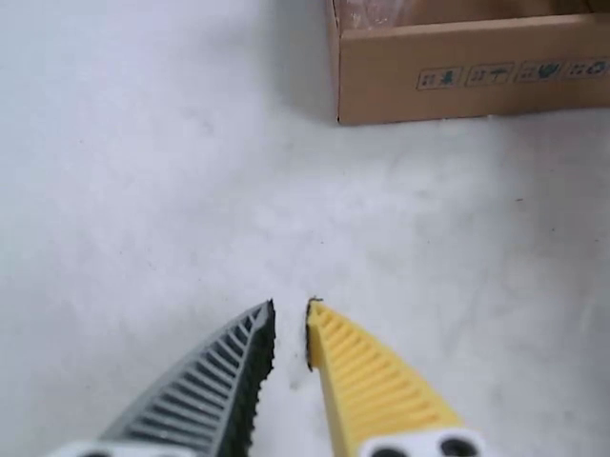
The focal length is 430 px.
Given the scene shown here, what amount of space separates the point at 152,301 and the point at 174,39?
166mm

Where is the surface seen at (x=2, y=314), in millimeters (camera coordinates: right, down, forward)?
(-131, 37, 186)

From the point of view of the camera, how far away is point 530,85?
19.8cm

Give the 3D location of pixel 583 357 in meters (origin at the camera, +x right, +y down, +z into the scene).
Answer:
(0.106, 0.049, 0.164)

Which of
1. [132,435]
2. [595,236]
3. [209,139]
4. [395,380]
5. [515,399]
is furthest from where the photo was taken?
[209,139]

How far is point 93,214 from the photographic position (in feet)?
0.680

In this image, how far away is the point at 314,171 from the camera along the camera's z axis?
21.1 cm

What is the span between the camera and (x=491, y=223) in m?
0.192

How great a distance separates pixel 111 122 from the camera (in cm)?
23.4

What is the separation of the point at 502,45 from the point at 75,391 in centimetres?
22.3

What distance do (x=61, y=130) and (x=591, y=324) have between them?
0.268 m

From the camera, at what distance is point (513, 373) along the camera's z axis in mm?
163

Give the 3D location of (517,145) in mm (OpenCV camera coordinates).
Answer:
(103, -41, 211)

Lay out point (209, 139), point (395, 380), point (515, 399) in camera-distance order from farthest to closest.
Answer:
point (209, 139) → point (515, 399) → point (395, 380)

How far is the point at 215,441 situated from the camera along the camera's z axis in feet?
0.252

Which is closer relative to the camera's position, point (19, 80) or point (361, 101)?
point (361, 101)

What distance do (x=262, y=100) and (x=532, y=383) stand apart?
0.183 meters

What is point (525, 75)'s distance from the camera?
19.3 cm

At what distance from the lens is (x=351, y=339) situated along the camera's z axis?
0.119 metres

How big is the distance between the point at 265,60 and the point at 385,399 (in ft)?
0.685

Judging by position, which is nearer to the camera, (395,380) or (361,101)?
(395,380)

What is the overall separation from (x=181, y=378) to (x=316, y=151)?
147 millimetres

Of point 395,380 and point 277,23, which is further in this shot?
point 277,23
